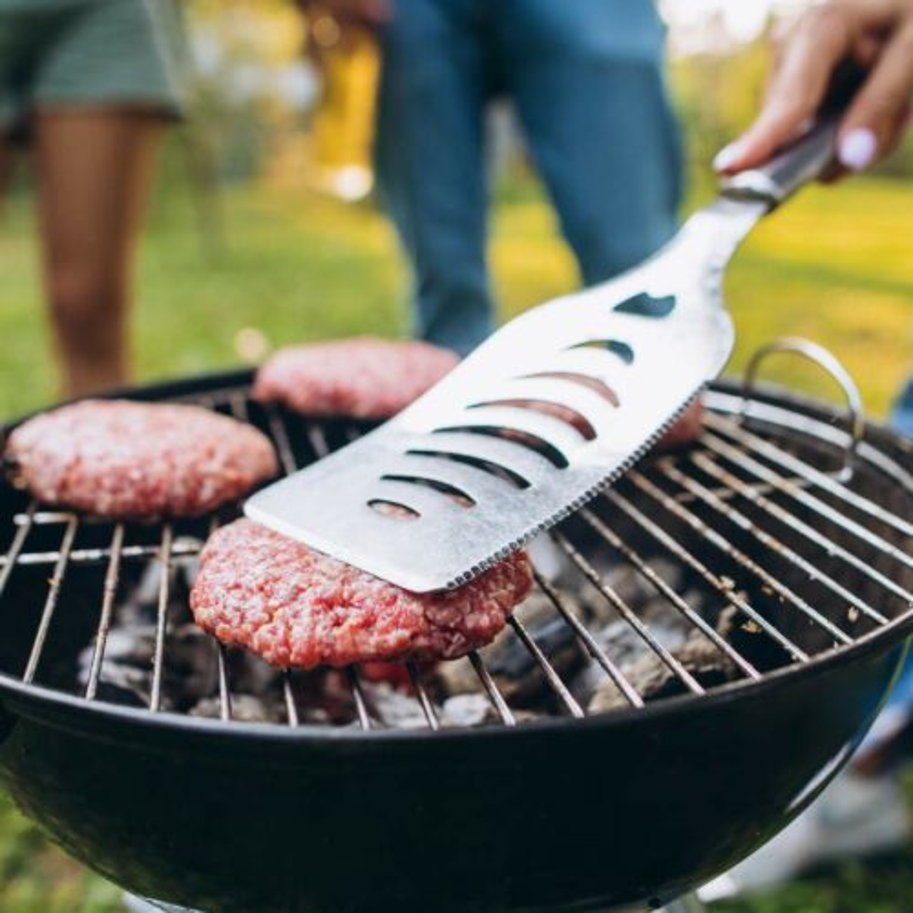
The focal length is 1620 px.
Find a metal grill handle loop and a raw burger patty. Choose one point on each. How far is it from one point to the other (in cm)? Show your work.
Metal grill handle loop: pixel (831, 371), depth ≈ 60.6 cm
Raw burger patty: pixel (340, 605), depth ≈ 49.6 cm
Offset across the image ≈ 19.2 cm
Depth offset = 60.6 - 49.6 = 11.0 cm
Distance = sqrt(offset across the image^2 + depth offset^2) = sqrt(19.2^2 + 11.0^2) = 22.1 cm
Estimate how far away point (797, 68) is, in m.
0.608
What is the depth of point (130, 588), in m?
0.663
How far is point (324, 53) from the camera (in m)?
0.887
